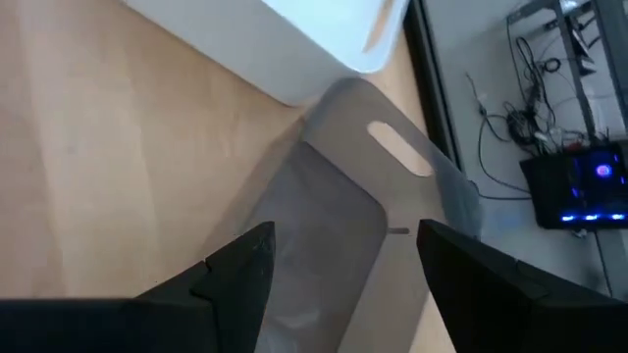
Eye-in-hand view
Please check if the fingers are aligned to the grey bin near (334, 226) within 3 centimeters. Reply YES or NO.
NO
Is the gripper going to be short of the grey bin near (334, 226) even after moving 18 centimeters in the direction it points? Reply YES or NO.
NO
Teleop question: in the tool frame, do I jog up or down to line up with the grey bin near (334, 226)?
down
